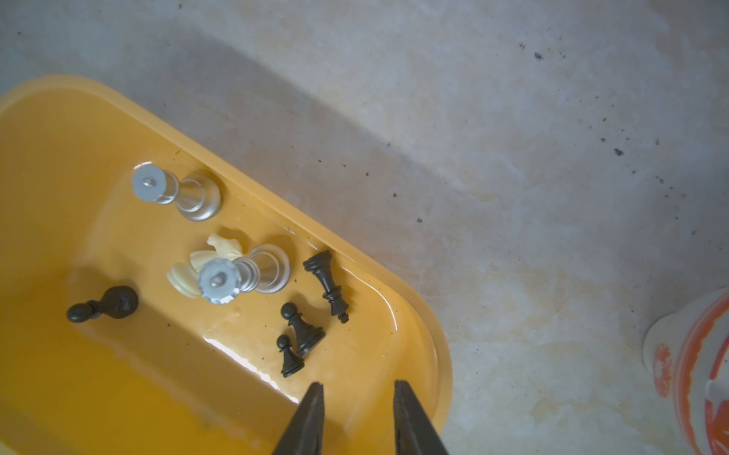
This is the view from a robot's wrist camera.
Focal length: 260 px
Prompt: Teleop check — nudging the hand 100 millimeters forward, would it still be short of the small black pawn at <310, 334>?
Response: no

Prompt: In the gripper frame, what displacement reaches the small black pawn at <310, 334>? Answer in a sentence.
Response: It's 34 millimeters to the left, 41 millimeters down and 62 millimeters forward.

